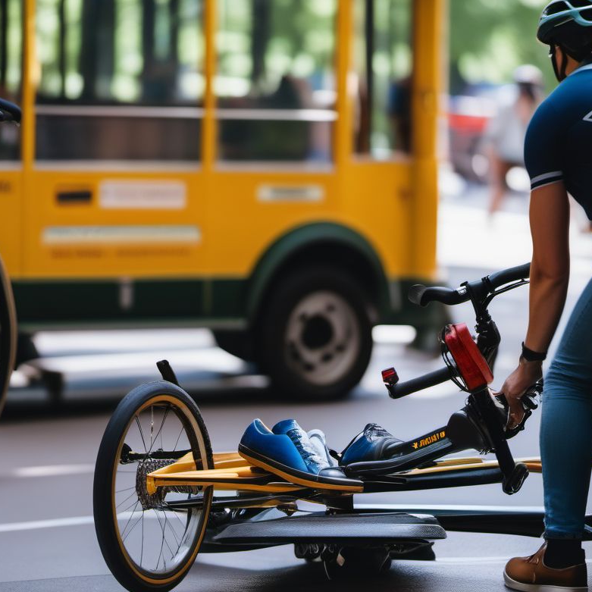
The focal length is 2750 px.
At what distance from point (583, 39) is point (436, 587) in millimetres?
1804

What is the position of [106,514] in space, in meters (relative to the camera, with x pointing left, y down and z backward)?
(0.56, 0.64, -8.09)

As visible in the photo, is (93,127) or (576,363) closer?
(576,363)

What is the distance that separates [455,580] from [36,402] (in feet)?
23.3

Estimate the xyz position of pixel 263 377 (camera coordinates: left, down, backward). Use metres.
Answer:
(0.20, 0.51, -17.27)

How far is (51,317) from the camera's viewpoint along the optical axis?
15.0m

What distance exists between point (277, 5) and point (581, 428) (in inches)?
305

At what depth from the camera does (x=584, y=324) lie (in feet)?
26.9

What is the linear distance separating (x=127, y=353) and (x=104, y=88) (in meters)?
4.38

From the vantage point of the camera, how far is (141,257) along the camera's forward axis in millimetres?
15162

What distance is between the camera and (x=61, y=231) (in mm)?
14820

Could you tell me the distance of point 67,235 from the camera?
1486cm

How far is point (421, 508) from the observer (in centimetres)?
903

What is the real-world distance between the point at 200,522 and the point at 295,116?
7182 millimetres

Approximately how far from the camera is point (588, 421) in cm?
831

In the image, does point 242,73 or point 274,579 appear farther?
point 242,73

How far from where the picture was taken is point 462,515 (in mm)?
9025

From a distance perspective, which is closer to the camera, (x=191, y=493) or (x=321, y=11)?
(x=191, y=493)

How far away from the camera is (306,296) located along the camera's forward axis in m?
15.7

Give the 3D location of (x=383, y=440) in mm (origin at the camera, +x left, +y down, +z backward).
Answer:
(-287, 471, -8990)

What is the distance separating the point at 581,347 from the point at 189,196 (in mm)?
7186
